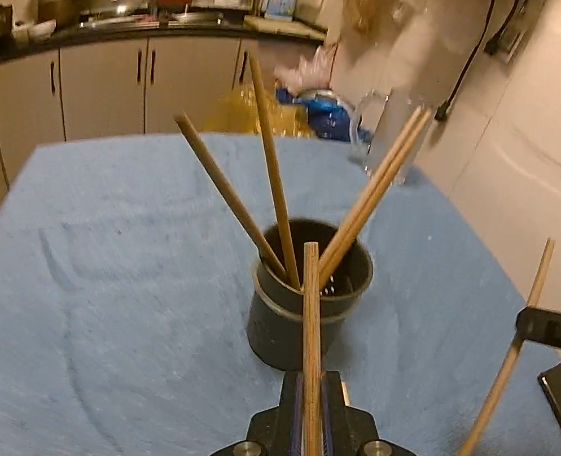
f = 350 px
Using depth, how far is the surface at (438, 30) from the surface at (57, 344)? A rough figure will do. Approximately 0.81 m.
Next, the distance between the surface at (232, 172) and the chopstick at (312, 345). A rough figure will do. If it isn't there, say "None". Approximately 0.39 m.
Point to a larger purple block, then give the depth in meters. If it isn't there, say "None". None
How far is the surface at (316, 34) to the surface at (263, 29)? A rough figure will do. Approximately 0.24 m.
